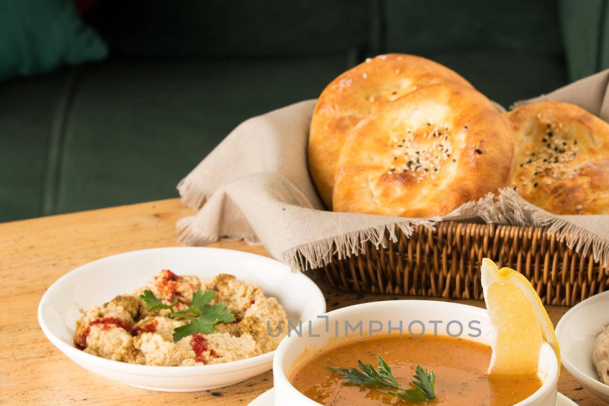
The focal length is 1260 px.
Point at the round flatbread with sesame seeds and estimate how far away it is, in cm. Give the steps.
Position in the image: (424, 155)
Endpoints: (334, 185), (507, 127)
Apparent size = sqrt((507 - 334)**2 + (185 - 127)**2) = 182 px
Real size ~ 11.2 cm
Depth = focal length * real size / apparent size = 1260 * 11.2 / 182 = 77.5 cm
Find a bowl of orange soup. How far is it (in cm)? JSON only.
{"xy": [408, 396], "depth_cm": 54.7}
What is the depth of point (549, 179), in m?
0.782
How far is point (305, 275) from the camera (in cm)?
74.7
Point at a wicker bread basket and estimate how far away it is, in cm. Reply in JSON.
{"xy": [463, 265], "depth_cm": 74.2}
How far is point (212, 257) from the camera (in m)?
0.768
